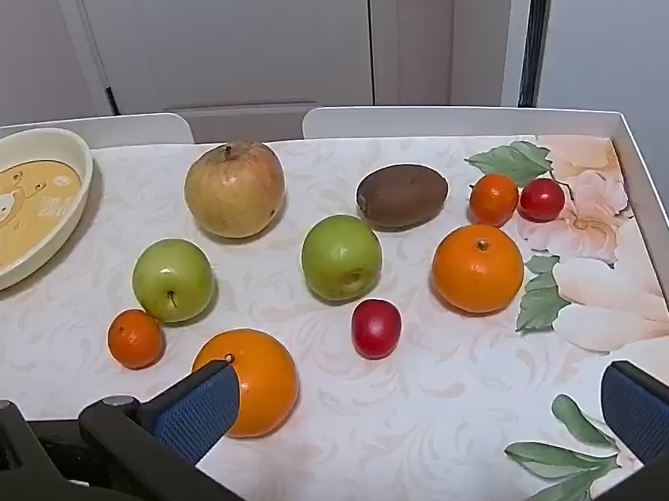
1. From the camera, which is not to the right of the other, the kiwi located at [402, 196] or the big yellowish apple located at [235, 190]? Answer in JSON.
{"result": "the big yellowish apple"}
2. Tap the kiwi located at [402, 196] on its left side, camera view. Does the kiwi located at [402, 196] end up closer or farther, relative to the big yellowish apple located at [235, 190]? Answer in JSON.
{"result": "farther"}
